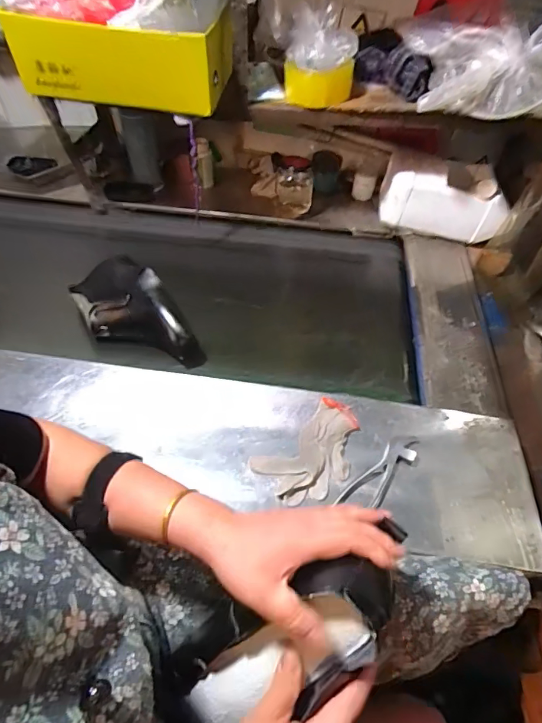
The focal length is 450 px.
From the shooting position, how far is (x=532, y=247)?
93.2cm

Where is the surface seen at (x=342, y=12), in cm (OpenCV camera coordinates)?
(14.6, -71.0, 91.6)

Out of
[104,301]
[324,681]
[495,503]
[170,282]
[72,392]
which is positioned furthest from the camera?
[170,282]

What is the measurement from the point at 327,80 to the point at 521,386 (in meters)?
0.666

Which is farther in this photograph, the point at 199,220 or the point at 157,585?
the point at 199,220

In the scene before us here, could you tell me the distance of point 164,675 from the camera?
43.4 centimetres

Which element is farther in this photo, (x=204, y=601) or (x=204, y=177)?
(x=204, y=177)

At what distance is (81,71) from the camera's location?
2.318 ft

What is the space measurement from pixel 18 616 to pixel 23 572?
0.077 ft

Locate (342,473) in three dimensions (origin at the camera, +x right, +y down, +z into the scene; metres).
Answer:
(0.099, 0.156, 0.628)

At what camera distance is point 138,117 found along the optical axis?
0.951 m

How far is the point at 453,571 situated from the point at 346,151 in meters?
0.961

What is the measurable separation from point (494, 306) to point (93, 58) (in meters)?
0.867

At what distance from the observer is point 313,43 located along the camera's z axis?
2.521 feet

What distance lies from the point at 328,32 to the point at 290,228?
0.365 metres

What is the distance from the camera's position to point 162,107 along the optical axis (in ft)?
2.449

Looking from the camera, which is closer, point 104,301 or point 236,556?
point 236,556

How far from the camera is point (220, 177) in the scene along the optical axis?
116.0 centimetres

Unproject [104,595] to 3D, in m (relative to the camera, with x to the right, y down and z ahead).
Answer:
(-0.115, 0.161, 0.310)

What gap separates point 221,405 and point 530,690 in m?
0.811

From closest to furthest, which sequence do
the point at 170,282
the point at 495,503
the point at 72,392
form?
1. the point at 495,503
2. the point at 72,392
3. the point at 170,282

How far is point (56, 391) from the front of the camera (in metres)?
0.694

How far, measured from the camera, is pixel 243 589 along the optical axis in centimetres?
35.0
